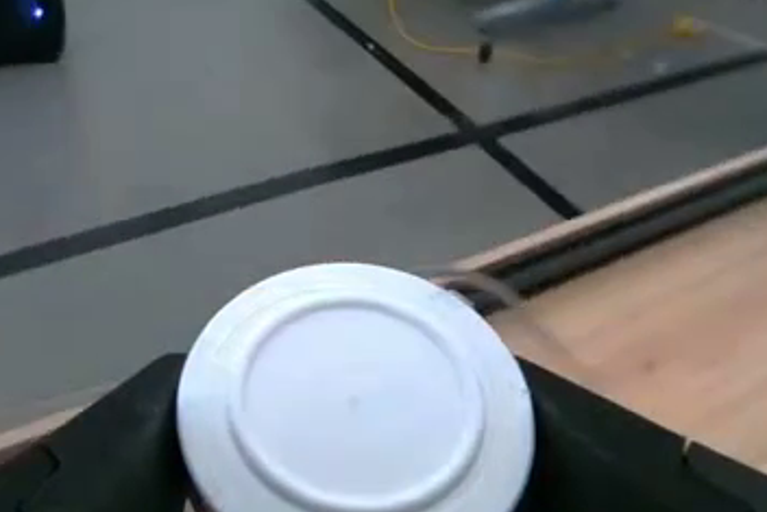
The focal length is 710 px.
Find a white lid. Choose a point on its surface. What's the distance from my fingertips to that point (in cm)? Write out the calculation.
Where the fingertips would meet: at (345, 393), depth ≈ 11.0 cm
White lid: at (354, 404), depth ≈ 8.8 cm
Ahead = object depth − fingertip depth = 8.8 − 11.0 = -2.2 cm
Right of the fingertips ≈ -0.1 cm
Down from the fingertips ≈ -0.2 cm
Total distance = √(ahead² + right² + down²) = √((-2.2)² + (-0.1)² + (-0.2)²) = 2.2 cm
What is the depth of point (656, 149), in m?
2.07
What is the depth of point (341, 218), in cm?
172.8
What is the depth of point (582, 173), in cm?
195.6
